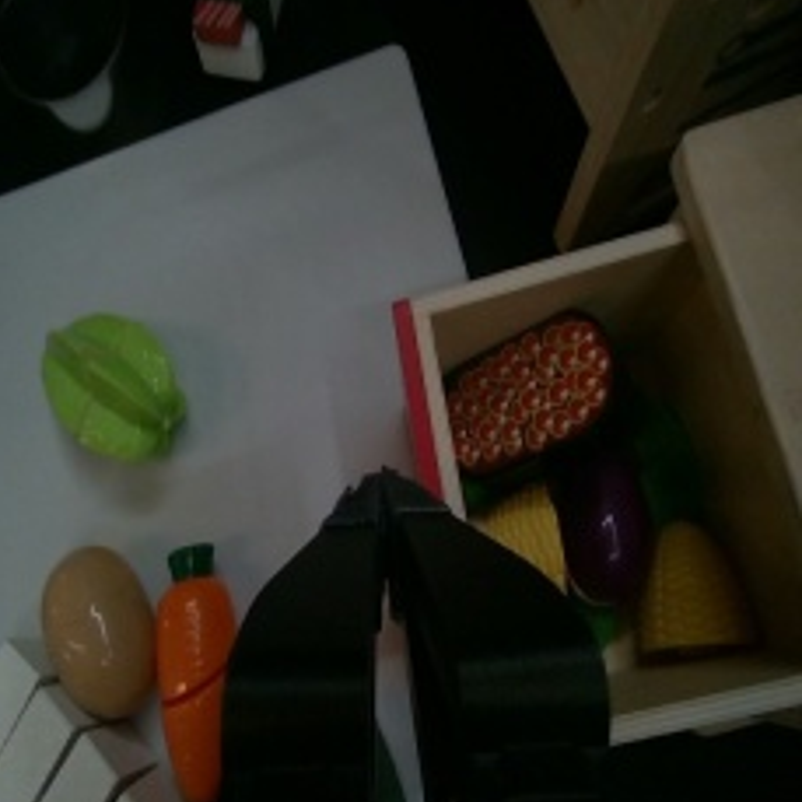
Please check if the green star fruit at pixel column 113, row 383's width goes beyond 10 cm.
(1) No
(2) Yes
(1) No
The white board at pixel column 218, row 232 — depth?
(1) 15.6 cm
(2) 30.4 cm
(2) 30.4 cm
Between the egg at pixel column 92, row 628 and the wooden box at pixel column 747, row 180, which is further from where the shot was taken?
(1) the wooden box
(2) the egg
(2) the egg
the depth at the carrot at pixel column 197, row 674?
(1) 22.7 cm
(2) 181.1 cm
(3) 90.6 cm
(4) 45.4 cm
(1) 22.7 cm
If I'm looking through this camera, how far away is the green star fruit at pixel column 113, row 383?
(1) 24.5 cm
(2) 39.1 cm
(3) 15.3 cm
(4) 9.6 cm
(1) 24.5 cm
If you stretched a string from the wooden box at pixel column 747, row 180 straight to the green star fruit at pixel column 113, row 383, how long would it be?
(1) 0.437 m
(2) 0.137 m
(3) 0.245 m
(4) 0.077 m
(3) 0.245 m
